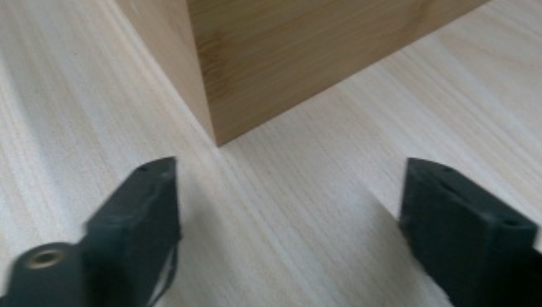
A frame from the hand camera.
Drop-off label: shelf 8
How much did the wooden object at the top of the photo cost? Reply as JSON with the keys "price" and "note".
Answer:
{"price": null, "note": "The photo doesn't show what it cost, so I can't tell."}
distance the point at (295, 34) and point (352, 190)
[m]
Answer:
0.049
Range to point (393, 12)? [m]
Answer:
0.119
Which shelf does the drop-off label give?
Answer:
Shelf 8
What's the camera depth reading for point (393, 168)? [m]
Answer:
0.116
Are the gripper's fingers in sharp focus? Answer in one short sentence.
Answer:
No, the gripper's fingers look blurry.
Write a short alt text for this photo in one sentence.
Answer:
Two dark gripper fingers over a pale wood-grain surface, with the corner of a wooden object at the top.
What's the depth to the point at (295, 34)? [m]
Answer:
0.097
